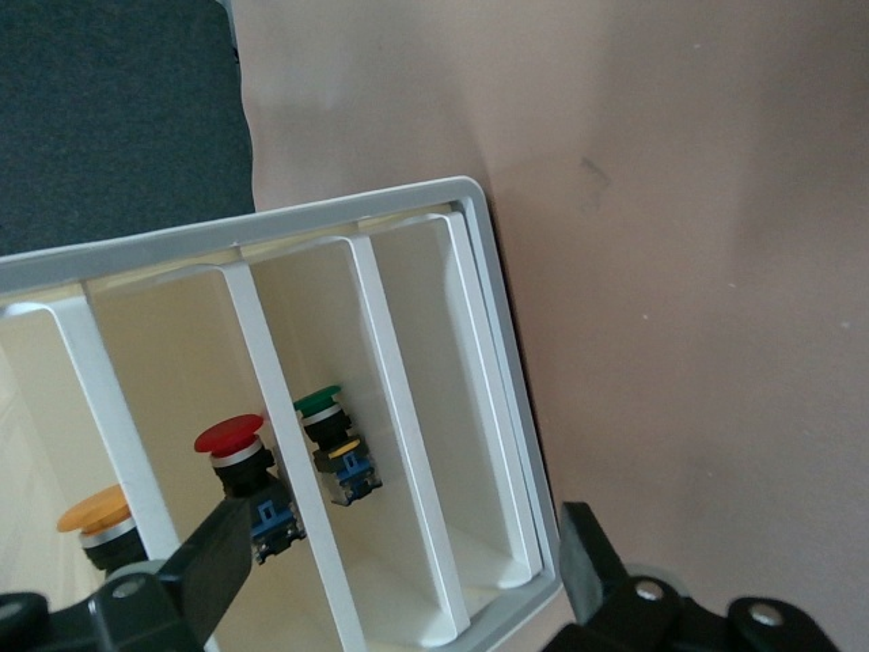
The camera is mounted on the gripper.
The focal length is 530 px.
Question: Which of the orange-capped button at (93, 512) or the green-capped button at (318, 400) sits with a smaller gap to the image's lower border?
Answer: The orange-capped button

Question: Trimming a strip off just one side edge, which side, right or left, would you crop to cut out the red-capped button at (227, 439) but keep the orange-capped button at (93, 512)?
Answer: Right

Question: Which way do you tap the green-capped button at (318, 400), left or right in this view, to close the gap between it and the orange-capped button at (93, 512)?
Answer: Left

